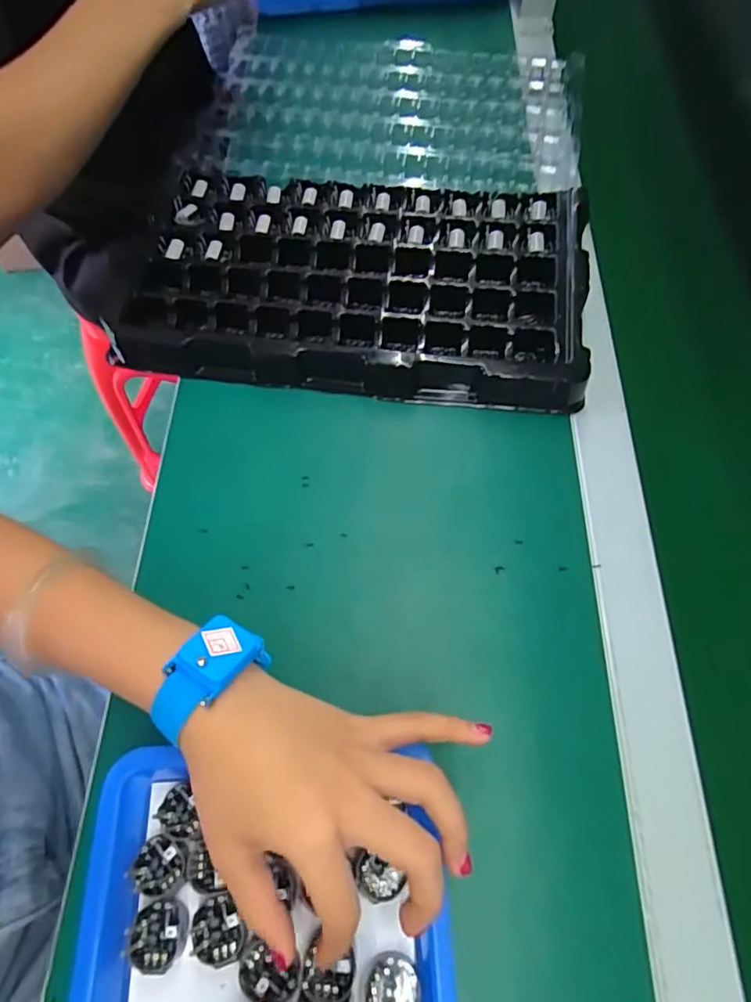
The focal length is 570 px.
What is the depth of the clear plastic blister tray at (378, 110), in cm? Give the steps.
Edge pixels: (229, 105), (575, 122)
Real span ≈ 34.6 cm
Span in the image = √((575 − 229)² + (122 − 105)²) = 346 px
Depth = focal length × real span / span in the image = 570 × 34.6 / 346 = 57.0 cm
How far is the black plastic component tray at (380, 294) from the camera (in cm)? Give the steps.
Edge pixels: (113, 326), (586, 348)
Real span ≈ 37.7 cm
Span in the image = √((586 − 113)² + (348 − 326)²) = 474 px
Depth = focal length × real span / span in the image = 570 × 37.7 / 474 = 45.3 cm
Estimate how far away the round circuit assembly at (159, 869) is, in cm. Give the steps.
Edge pixels: (159, 832), (159, 897)
Real span ≈ 3.3 cm
Span in the image = 897 − 832 = 65 px
Depth = focal length × real span / span in the image = 570 × 3.3 / 65 = 28.9 cm
